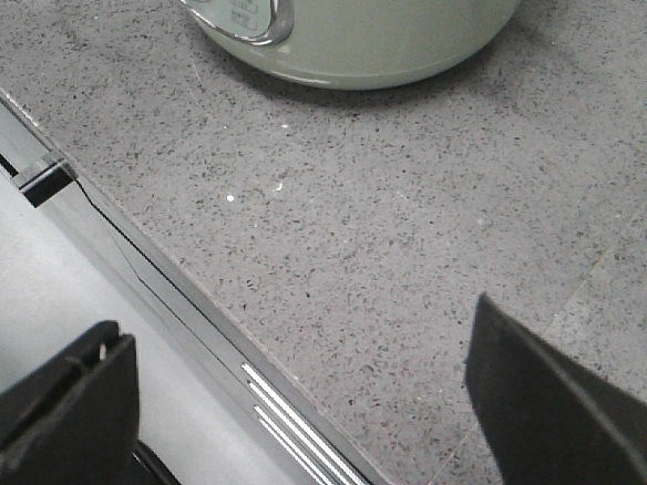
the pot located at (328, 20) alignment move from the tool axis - 0.7in to the right / 2.4in up
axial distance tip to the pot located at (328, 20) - 8.3in
